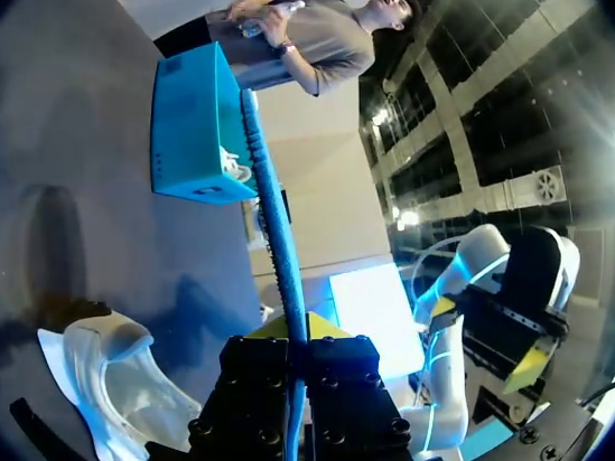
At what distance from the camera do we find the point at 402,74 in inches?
173.43

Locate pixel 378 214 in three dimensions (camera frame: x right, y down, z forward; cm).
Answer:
(75.3, -17.0, 245.0)

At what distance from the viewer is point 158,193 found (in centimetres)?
36.7

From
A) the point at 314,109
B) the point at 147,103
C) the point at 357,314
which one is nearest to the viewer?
the point at 147,103

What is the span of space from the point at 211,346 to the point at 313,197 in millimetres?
2148

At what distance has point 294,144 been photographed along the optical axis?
8.544 ft

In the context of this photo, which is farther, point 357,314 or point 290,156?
point 290,156

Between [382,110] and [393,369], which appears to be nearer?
[393,369]

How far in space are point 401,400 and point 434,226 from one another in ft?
12.78

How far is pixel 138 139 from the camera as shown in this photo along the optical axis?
0.996 ft

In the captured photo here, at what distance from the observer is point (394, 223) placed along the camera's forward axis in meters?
5.96

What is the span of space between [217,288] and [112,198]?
407 millimetres

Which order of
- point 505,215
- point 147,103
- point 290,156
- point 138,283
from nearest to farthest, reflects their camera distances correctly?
point 138,283 → point 147,103 → point 290,156 → point 505,215

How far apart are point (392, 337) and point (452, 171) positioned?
146.62 inches

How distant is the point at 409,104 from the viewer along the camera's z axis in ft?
15.09

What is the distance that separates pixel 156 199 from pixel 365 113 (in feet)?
21.93

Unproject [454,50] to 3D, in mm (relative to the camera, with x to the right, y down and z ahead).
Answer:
(2696, -3204, 2712)

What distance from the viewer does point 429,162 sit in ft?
15.00

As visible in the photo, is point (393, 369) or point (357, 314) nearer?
point (393, 369)

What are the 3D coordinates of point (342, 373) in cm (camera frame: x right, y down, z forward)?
(1.1, 4.5, 6.5)

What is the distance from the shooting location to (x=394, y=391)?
210.9cm

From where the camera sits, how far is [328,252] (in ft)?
7.94

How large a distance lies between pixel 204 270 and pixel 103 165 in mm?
364
